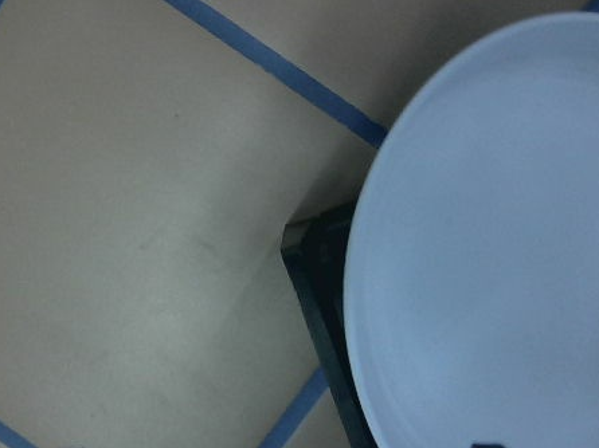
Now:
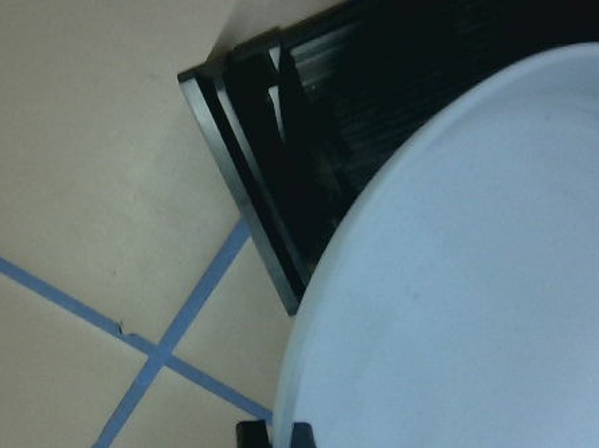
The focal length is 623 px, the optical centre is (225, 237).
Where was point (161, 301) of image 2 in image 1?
out of view
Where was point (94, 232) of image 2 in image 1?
[123, 410]
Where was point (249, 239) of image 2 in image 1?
[298, 430]
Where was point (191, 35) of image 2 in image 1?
[251, 207]
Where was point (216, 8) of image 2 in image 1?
[280, 182]
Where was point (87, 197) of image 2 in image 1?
[120, 370]
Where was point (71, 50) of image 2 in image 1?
[123, 213]
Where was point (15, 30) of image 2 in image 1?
[66, 189]
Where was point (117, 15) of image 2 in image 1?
[175, 182]
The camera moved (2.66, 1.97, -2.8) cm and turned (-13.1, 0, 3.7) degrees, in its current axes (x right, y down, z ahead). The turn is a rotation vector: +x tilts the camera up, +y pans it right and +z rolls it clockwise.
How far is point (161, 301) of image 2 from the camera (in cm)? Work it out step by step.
Same point in image 1: out of view, so can't triangulate
Depth ≈ 36.8 cm
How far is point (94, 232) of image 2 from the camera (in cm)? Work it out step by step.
Same point in image 1: (123, 410)
Lens distortion: small
With the camera's turn undone = (123, 410) rotated by (13.1, 0, -3.7) degrees = (133, 269)
Parallax in x = 133 - 94 = 39 px
Pixels from centre = 133 - 225 = -92 px
Depth = (focal length * move right - pixels from centre * move ahead) / parallax = (623 * 2.66 - (-92) * (-2.8)) / 39 = (1657.18 - 257.6) / 39 = 1399.58 / 39 = 35.9 cm
